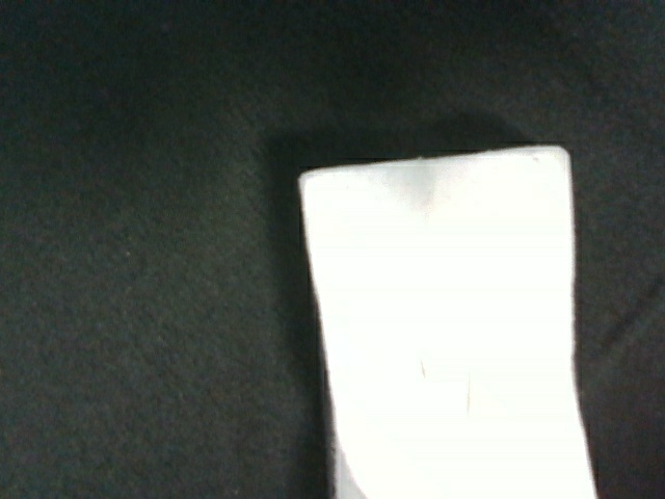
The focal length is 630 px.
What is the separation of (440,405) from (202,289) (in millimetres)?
62

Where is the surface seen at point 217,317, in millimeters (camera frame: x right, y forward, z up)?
(-28, 151, -16)

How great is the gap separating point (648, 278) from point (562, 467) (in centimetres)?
5.3

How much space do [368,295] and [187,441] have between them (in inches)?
2.40

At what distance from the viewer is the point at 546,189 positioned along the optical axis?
0.415 feet

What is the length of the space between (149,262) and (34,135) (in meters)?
0.041

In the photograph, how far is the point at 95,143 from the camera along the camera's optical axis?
15.2cm

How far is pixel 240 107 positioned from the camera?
151mm

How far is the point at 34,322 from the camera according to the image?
15.2 cm

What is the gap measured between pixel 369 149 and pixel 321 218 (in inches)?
1.24

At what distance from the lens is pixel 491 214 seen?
126mm

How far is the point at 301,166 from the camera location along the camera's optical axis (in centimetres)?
15.0

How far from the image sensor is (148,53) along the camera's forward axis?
0.497 feet

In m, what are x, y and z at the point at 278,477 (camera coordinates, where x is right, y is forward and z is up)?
(-0.013, 0.150, -0.054)

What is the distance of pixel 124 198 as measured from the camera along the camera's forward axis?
0.151 m

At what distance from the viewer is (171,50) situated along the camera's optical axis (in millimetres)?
151

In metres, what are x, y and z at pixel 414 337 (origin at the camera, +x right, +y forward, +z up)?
(0.016, 0.125, -0.017)

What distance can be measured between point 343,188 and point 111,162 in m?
0.061
